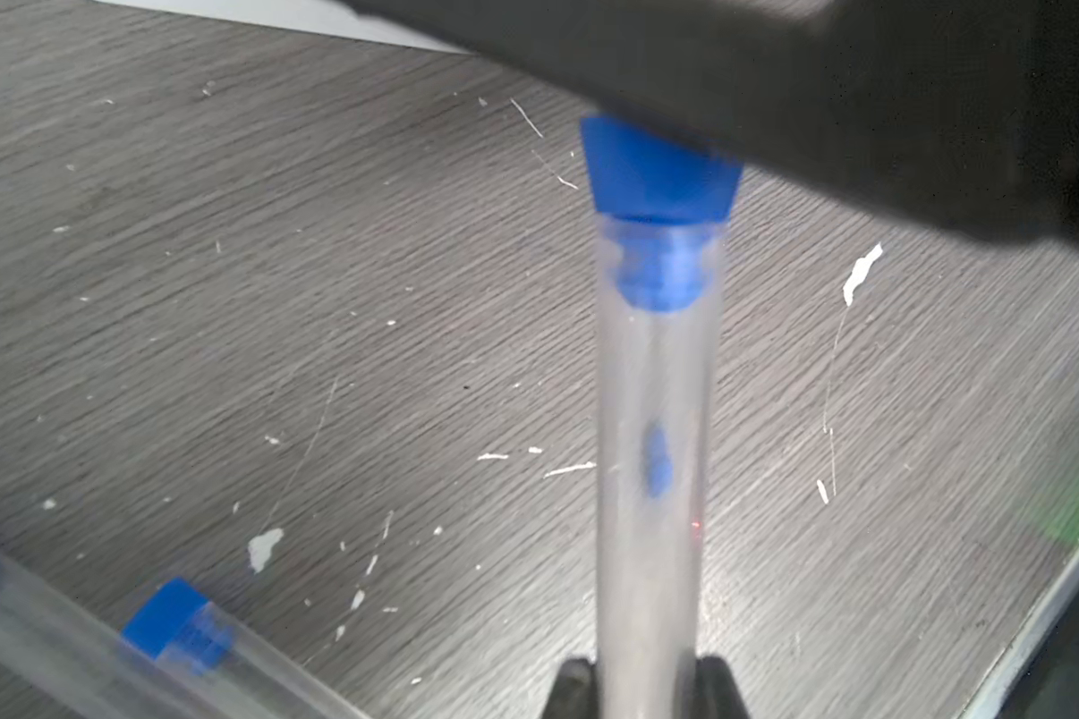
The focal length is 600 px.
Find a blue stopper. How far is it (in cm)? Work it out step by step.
Pixel: (172, 619)
Opposite edges: (146, 602), (219, 661)
Apparent size = sqrt((219 - 146)**2 + (661 - 602)**2) = 94 px
Physical size ~ 2.2 cm
Distance from the camera = focal length * physical size / apparent size = 600 * 2.2 / 94 = 14.0 cm
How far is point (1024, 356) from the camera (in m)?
0.294
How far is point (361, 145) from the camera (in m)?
0.199
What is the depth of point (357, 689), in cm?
16.7
